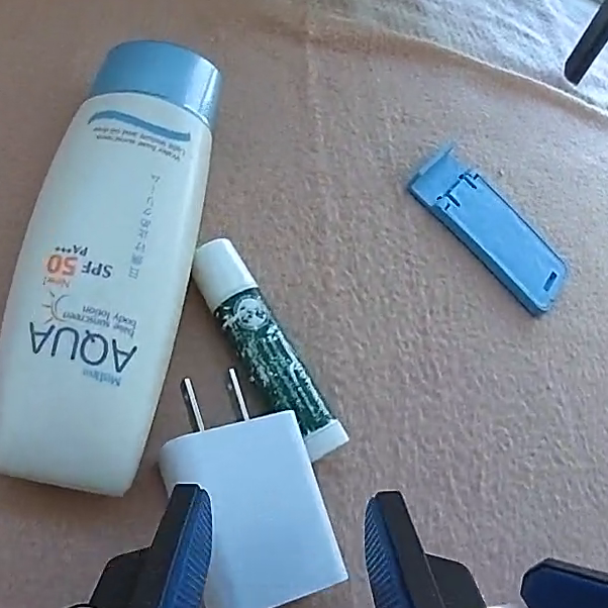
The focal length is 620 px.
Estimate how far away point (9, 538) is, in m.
0.140
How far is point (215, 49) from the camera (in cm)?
23.3
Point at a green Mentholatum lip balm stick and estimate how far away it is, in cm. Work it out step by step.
Pixel: (276, 370)
Endpoints: (202, 245), (326, 453)
Apparent span = √((326 − 202)² + (453 − 245)²) = 242 px
Physical span ≈ 6.8 cm
Distance from the camera = focal length × physical span / apparent span = 620 × 6.8 / 242 = 17.4 cm
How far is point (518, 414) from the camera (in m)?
0.214
